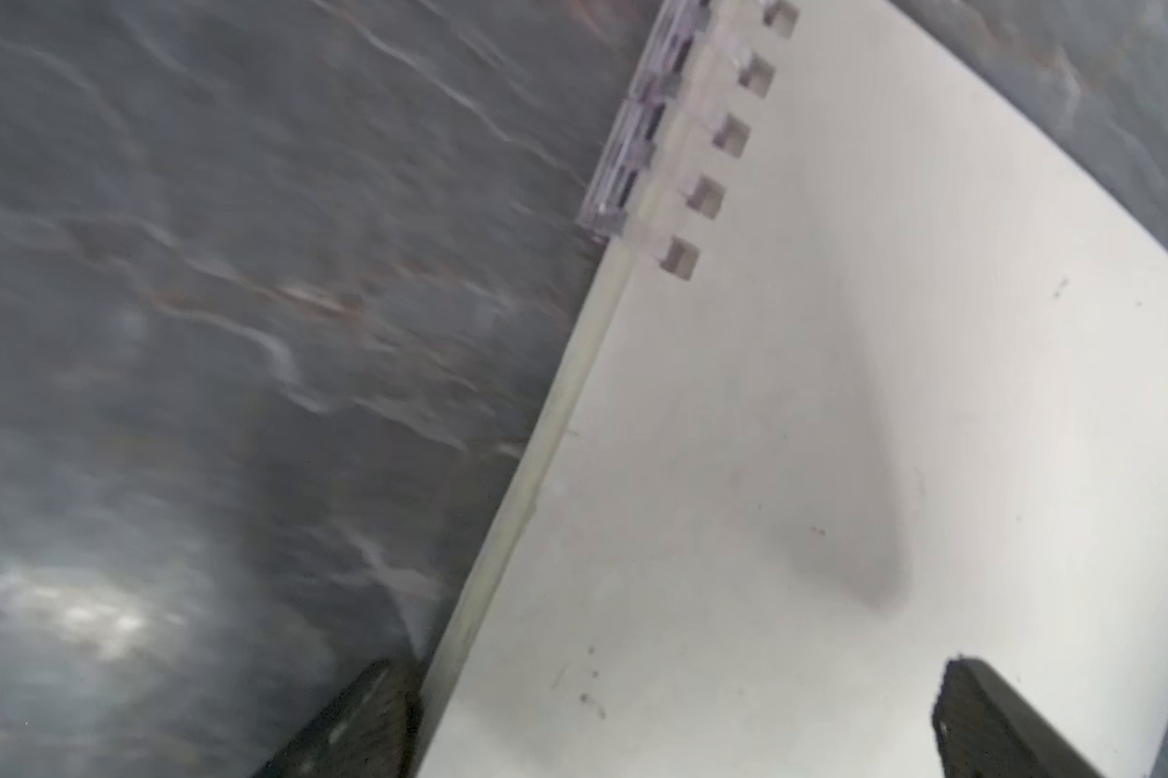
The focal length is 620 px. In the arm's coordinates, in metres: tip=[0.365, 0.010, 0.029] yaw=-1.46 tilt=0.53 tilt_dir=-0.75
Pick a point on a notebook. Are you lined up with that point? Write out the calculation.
Notebook: pixel (901, 433)
Spot straight below the gripper: (644, 670)
Gap right in the picture ≈ 0.052 m
Gap up in the picture ≈ 0.033 m
Picture right, in the arm's axes = (cos(yaw), sin(yaw)) = (cos(-1.46), sin(-1.46)) = (0.111, -0.994)
Picture up, in the arm's axes = (-sin(yaw), cos(yaw)) = (0.994, 0.111)
Move = gap right · picture right + gap up · picture up = 0.052 · (0.111, -0.994) + 0.033 · (0.994, 0.111) = (0.039, -0.048) m
Target = tip + move = (0.365, 0.010) + (0.039, -0.048) = (0.404, -0.038) m
Distance to move = √(0.039² + (-0.048)²) = 0.062 m
Lined up (within 0.02 m)? 0.062 ≥ 0.02, so no
